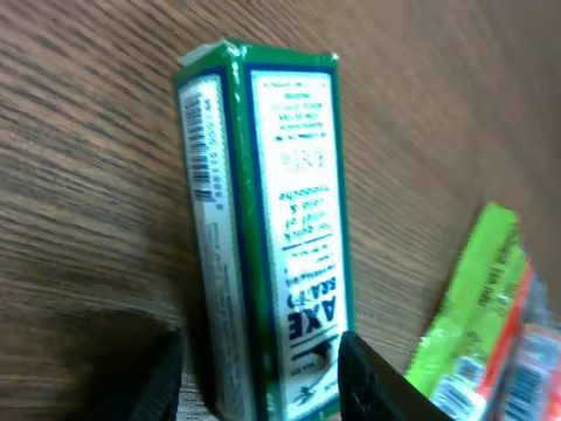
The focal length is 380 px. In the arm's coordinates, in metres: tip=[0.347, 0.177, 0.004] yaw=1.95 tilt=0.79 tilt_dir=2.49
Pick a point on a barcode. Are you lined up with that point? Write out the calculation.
Barcode: at (525, 390)
Going straight down, the gripper lands at: (257, 348)
Error right in the image ≈ 0.139 m
Error up in the image ≈ -0.050 m
Image right, in the arm's axes = (cos(yaw), sin(yaw)) = (cos(1.95), sin(1.95)) = (-0.370, 0.929)
Image up, in the arm's axes = (-sin(yaw), cos(yaw)) = (-0.929, -0.370)
Move = error right × image right + error up × image up = 0.139 × (-0.370, 0.929) + (-0.050) × (-0.929, -0.370) = (-0.005, 0.148) m
New position = tip + move = (0.347, 0.177) + (-0.005, 0.148) = (0.342, 0.325) m
Distance to move = √((-0.005)² + 0.148²) = 0.148 m
Lined up (within 0.02 m)? 0.148 ≥ 0.02, so no
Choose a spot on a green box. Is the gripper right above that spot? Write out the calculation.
Green box: at (257, 91)
Going straight down, the gripper lands at: (257, 348)
Error right in the image ≈ -0.008 m
Error up in the image ≈ 0.060 m
Image right, in the arm's axes = (cos(yaw), sin(yaw)) = (cos(1.95), sin(1.95)) = (-0.370, 0.929)
Image up, in the arm's axes = (-sin(yaw), cos(yaw)) = (-0.929, -0.370)
Move = error right × image right + error up × image up = -0.008 × (-0.370, 0.929) + 0.060 × (-0.929, -0.370) = (-0.053, -0.030) m
New position = tip + move = (0.347, 0.177) + (-0.053, -0.030) = (0.294, 0.147) m
Distance to move = √((-0.053)² + (-0.030)²) = 0.061 m
Lined up (within 0.02 m)? 0.061 ≥ 0.02, so no
